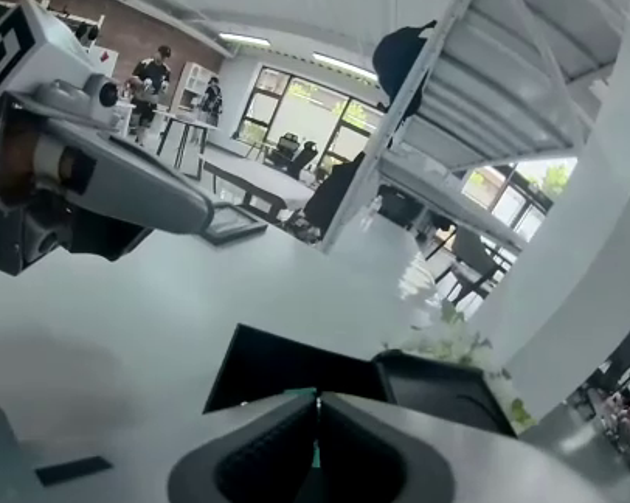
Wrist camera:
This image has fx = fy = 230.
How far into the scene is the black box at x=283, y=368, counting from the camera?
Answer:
around 17.1 centimeters
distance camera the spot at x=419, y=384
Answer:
around 16.6 centimeters
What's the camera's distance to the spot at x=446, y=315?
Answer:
around 29.6 centimeters
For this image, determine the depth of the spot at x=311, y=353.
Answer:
around 17.0 centimeters
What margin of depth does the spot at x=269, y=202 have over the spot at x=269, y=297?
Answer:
around 100.0 centimeters
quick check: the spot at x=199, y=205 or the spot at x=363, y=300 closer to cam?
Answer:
the spot at x=199, y=205
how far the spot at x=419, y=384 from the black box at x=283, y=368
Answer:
around 11.6 centimeters
